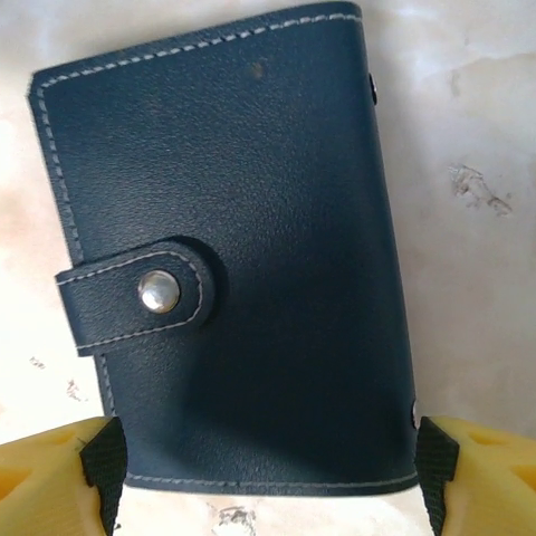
What's the along-axis gap between the gripper tips and the card holder seen at column 230, row 289 in m? Just the number. Answer: 0.018
State the lateral offset of the card holder seen at column 230, row 289 with respect to the gripper tips. Answer in m. Just the number. Count left as positive. Answer: 0.009
